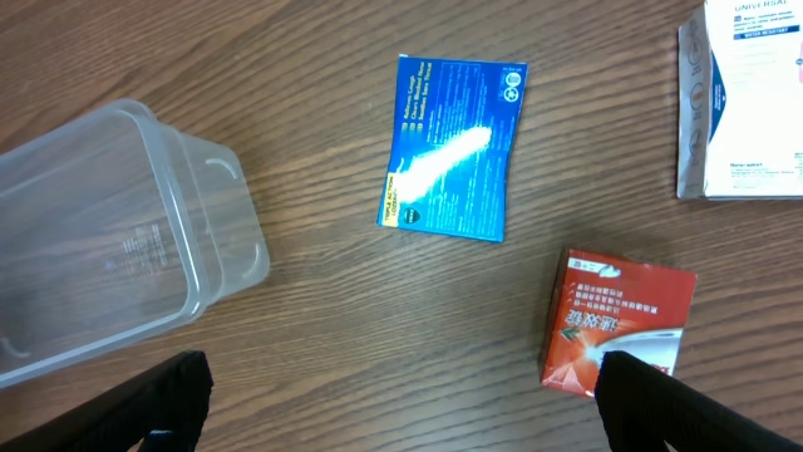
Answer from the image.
### Does the left half of the photo contain more or less of the white box at (740, 37) than the right half?
less

### If you covered the half of the photo that does show the red box at (620, 299), which half would stay visible, right or left?
left

